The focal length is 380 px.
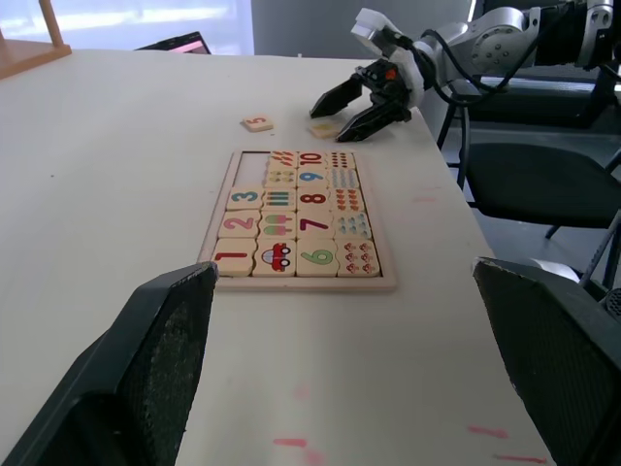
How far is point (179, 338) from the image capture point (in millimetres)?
74

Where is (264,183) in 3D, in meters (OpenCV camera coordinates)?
(-0.040, -0.043, 0.341)

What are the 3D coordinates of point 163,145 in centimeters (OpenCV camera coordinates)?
(-15.3, -9.1, 39.9)

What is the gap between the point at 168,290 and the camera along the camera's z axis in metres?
0.072

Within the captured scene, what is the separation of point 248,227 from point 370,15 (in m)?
0.279

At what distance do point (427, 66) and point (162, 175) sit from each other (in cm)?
30.8

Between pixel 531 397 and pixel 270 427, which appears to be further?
pixel 270 427

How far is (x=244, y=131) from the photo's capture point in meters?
0.436

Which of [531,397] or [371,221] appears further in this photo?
[371,221]

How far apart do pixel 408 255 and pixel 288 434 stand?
14.9 cm

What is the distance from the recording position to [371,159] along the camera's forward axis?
0.391 meters

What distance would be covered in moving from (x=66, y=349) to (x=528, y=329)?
215 mm

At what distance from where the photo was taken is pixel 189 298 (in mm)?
81

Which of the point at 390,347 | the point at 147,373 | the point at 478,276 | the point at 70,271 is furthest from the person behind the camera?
the point at 70,271

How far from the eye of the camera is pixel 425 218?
0.310 meters

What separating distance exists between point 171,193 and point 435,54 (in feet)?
1.084

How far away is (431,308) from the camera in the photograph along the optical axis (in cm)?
23.4

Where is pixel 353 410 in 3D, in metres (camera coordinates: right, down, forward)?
(0.021, 0.084, 0.180)

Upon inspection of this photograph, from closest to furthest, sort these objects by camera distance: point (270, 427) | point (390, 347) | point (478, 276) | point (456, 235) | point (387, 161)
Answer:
point (478, 276)
point (270, 427)
point (390, 347)
point (456, 235)
point (387, 161)

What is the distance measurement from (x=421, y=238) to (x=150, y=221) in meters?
0.206

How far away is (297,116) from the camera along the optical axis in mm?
478

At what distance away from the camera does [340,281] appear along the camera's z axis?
0.807 ft

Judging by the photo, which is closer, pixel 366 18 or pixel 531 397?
pixel 531 397
